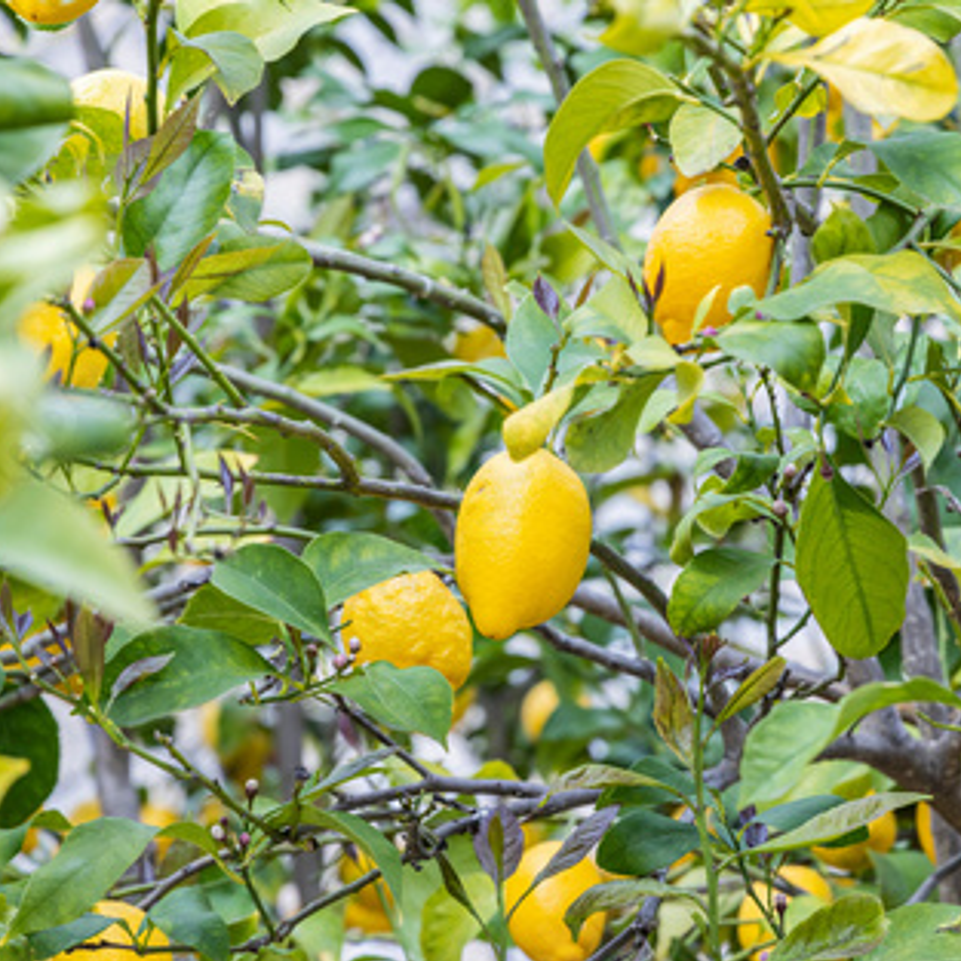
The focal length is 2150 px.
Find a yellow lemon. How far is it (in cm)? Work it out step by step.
Pixel: (520, 541)
Endpoints: (501, 637), (541, 449)
Size in the image = sqrt((541 - 501)^2 + (637 - 449)^2) = 192 px
True size: about 9.6 cm
Depth = focal length * true size / size in the image = 2150 * 9.6 / 192 = 107.5 cm
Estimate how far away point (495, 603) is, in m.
1.09
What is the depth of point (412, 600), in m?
1.21
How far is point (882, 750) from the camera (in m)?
1.33
